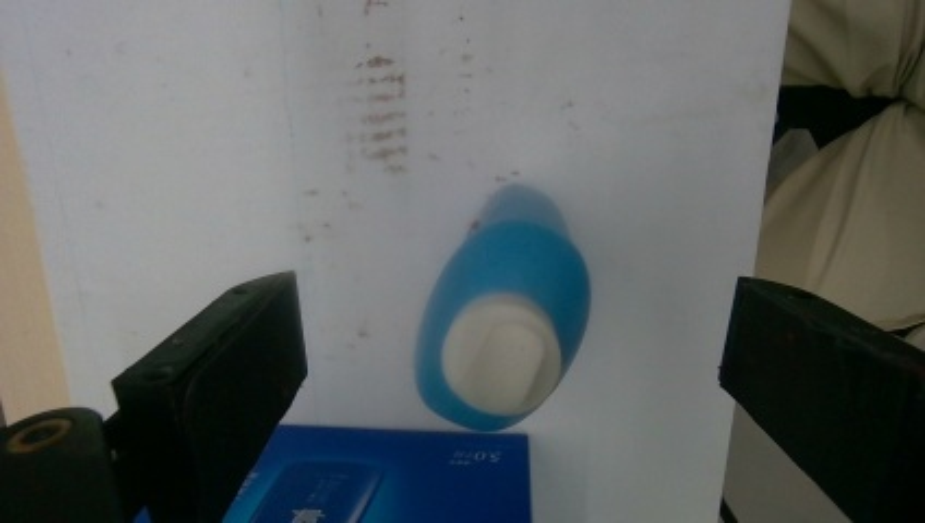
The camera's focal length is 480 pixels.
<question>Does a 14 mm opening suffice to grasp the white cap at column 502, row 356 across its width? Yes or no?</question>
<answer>No.</answer>
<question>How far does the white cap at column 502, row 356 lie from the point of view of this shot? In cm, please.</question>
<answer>13.9 cm.</answer>
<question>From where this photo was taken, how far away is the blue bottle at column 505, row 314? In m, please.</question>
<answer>0.136 m.</answer>
